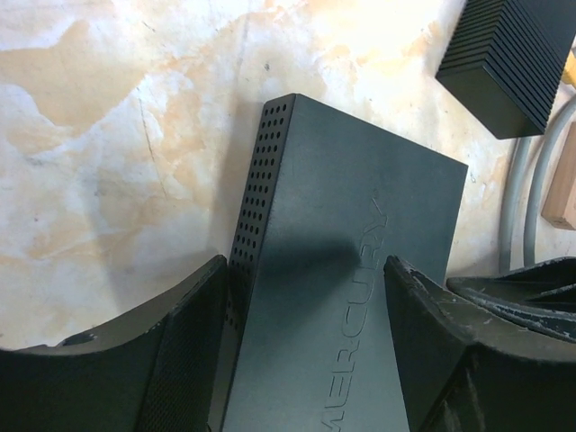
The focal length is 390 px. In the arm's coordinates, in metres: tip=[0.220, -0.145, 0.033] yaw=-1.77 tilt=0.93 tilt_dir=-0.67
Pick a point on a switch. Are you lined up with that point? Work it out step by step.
Switch: at (344, 225)
Spot straight below the gripper: (308, 266)
Error right in the image ≈ 0.012 m
Error up in the image ≈ 0.016 m
Image right, in the arm's axes = (cos(yaw), sin(yaw)) = (cos(-1.77), sin(-1.77)) = (-0.198, -0.980)
Image up, in the arm's axes = (-sin(yaw), cos(yaw)) = (0.980, -0.198)
Move = error right · image right + error up · image up = 0.012 · (-0.198, -0.980) + 0.016 · (0.980, -0.198) = (0.013, -0.015) m
New position = tip + move = (0.220, -0.145) + (0.013, -0.015) = (0.233, -0.160) m
Distance to move = √(0.013² + (-0.015)²) = 0.01985 m
Lined up (within 0.02 m)? 0.01985 < 0.02, so yes
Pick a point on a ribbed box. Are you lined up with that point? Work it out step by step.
Ribbed box: at (511, 54)
Spot straight below the gripper: (308, 266)
Error right in the image ≈ 0.113 m
Error up in the image ≈ 0.097 m
Image right, in the arm's axes = (cos(yaw), sin(yaw)) = (cos(-1.77), sin(-1.77)) = (-0.198, -0.980)
Image up, in the arm's axes = (-sin(yaw), cos(yaw)) = (0.980, -0.198)
Move = error right · image right + error up · image up = 0.113 · (-0.198, -0.980) + 0.097 · (0.980, -0.198) = (0.073, -0.130) m
New position = tip + move = (0.220, -0.145) + (0.073, -0.130) = (0.293, -0.275) m
Distance to move = √(0.073² + (-0.130)²) = 0.149 m
Lined up (within 0.02 m)? 0.149 ≥ 0.02, so no
